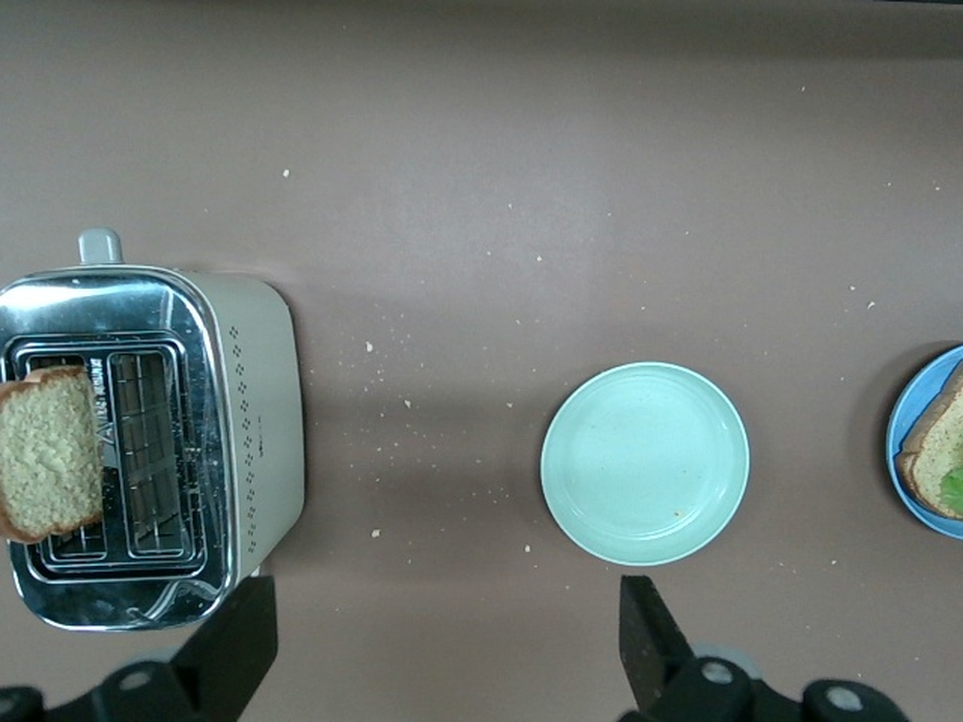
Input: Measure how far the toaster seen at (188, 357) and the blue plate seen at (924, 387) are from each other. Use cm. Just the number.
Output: 64.0
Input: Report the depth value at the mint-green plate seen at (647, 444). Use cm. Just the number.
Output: 56.6
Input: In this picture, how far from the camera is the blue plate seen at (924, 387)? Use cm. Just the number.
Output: 55.5
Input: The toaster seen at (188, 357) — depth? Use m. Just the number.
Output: 0.374
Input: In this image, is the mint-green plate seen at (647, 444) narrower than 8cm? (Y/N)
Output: N
